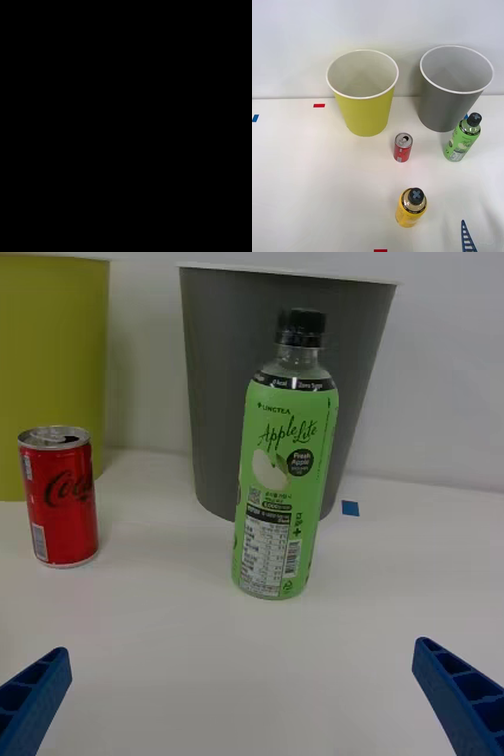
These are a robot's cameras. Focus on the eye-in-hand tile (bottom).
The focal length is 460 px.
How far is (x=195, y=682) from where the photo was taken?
0.280m

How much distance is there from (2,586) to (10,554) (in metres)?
0.045

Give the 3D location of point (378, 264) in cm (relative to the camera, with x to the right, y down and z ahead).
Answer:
(13.7, -25.9, 51.1)

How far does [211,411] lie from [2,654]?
0.856ft

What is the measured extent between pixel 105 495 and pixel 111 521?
6.0 cm

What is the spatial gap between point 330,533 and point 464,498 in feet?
0.729

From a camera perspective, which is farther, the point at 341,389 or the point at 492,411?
the point at 492,411

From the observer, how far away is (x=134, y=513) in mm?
469

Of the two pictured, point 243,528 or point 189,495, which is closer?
point 243,528

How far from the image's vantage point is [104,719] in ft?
0.818

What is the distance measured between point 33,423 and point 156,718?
0.315 m

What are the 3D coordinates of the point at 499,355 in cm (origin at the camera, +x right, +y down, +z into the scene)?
(28.4, -17.1, 54.2)

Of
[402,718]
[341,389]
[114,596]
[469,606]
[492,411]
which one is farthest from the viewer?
[492,411]

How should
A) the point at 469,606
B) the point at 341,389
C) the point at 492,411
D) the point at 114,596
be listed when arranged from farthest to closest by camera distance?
the point at 492,411, the point at 341,389, the point at 469,606, the point at 114,596

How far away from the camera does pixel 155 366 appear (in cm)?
58.4

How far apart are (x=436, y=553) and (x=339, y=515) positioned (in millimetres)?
106

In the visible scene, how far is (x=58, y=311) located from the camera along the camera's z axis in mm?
408

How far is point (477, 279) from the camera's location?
0.510 m

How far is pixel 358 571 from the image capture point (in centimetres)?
41.0

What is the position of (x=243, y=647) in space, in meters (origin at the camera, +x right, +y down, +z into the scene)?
(-0.006, 0.097, 0.311)

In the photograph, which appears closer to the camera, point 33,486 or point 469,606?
point 33,486

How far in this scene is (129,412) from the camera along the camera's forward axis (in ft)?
2.010

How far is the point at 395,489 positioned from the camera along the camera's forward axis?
0.584 m
